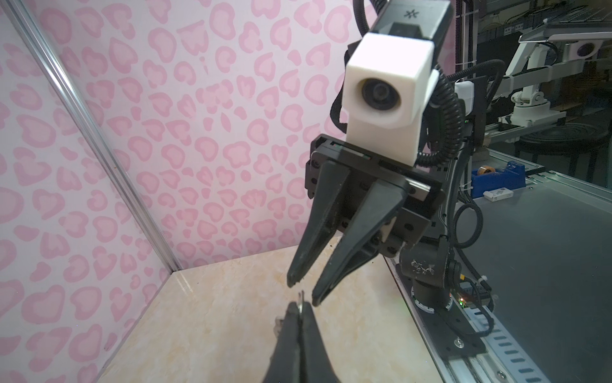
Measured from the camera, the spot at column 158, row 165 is 678 millimetres away.
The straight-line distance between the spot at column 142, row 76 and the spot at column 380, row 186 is 718 millimetres.
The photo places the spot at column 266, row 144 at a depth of 657 millimetres.
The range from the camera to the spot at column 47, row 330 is 453 millimetres.
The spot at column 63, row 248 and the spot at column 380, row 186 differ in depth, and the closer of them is the spot at column 380, row 186.
